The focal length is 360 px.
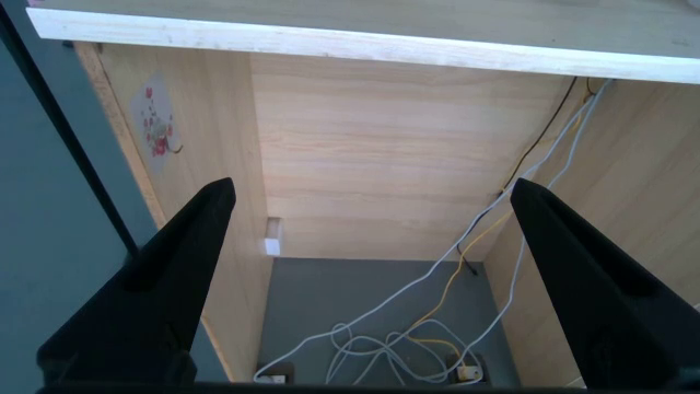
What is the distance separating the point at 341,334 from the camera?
3.663 ft

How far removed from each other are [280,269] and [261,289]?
185 millimetres

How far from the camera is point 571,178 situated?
0.892m

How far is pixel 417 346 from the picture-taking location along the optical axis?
111.1 cm

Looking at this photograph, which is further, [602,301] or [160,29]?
[160,29]

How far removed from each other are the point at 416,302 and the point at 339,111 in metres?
0.679

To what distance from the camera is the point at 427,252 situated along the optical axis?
4.172ft

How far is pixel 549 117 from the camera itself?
89.0 cm

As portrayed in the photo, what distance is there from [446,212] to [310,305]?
20.45 inches

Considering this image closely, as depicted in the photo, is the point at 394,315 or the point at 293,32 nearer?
the point at 293,32

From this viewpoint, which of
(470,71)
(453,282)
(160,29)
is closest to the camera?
(160,29)

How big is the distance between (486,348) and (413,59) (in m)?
1.109

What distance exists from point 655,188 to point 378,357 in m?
0.791

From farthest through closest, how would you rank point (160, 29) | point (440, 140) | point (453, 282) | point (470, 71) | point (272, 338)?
point (453, 282) > point (272, 338) > point (440, 140) > point (470, 71) > point (160, 29)

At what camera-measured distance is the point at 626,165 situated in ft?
2.435

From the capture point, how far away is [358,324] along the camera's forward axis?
1.138 meters

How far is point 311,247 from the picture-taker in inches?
48.40

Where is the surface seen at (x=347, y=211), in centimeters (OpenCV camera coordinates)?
(-1.3, 2.0, 110.7)

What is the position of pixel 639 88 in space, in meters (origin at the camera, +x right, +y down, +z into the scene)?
(0.565, -0.232, 0.721)

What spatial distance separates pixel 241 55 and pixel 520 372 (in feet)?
3.701

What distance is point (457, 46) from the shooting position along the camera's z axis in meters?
0.224

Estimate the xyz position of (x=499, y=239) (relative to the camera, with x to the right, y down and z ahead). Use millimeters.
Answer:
(483, 111, 1197)
